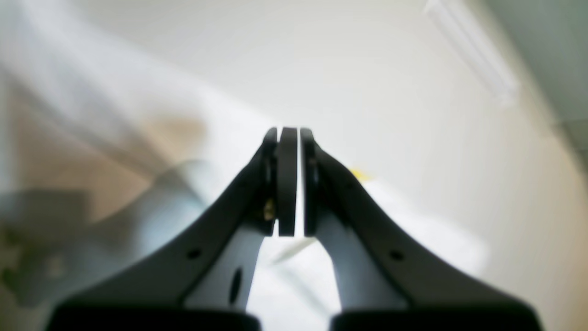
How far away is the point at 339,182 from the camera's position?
8.4 centimetres

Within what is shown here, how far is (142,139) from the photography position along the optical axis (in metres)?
0.19

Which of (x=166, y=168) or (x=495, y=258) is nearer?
(x=166, y=168)

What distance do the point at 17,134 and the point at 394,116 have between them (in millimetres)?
344

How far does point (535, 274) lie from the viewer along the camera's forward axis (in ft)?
1.53

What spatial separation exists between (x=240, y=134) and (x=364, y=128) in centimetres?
14.6

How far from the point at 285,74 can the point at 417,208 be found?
9.03 inches

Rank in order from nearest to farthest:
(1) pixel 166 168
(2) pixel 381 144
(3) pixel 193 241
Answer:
(3) pixel 193 241 < (1) pixel 166 168 < (2) pixel 381 144

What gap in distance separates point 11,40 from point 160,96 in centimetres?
9.1

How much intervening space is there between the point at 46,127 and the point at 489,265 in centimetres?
54.9

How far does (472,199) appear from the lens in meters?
0.38

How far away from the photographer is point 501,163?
1.431 feet

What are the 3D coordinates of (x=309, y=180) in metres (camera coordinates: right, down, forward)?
(0.006, 0.006, 0.094)

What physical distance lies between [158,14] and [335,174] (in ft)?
0.70

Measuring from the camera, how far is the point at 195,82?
0.21 meters

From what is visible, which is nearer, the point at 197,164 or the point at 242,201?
the point at 242,201

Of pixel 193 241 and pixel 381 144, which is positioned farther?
pixel 381 144

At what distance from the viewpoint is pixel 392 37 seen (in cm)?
33.9

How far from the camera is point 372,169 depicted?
28.9cm

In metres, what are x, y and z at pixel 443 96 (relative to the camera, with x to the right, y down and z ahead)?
(0.221, -0.103, 0.374)

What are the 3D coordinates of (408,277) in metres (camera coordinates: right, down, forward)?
(0.023, 0.023, 0.052)

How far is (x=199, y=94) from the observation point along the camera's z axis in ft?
0.69

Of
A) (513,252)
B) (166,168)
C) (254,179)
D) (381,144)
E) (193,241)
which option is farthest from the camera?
(513,252)
